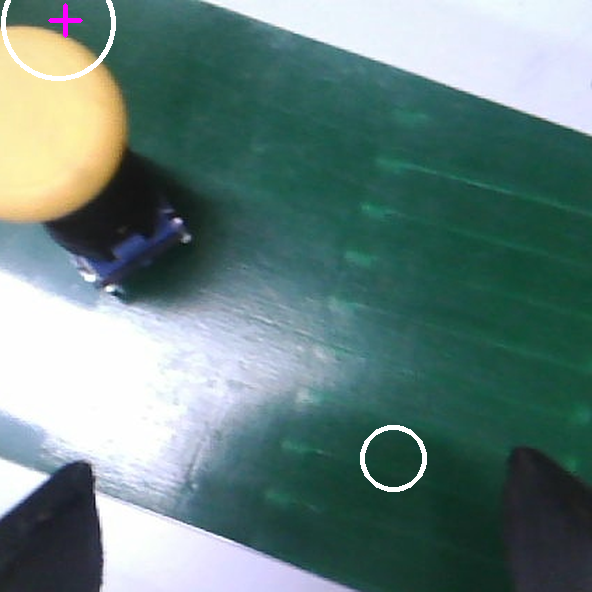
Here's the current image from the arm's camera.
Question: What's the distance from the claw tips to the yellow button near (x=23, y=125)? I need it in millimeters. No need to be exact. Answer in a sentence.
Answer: Distance from the claw tips to the yellow button near (x=23, y=125) is estimated at 85 mm.

